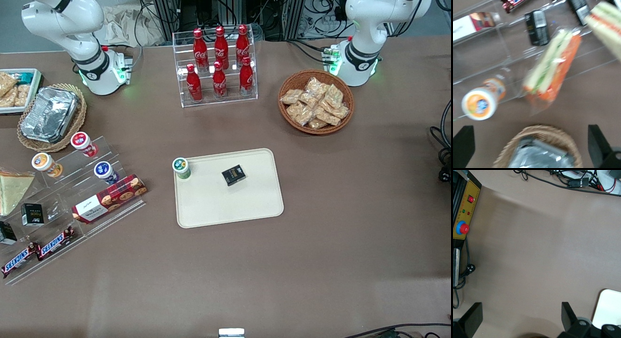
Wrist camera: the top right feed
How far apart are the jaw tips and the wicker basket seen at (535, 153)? 42.0 cm.
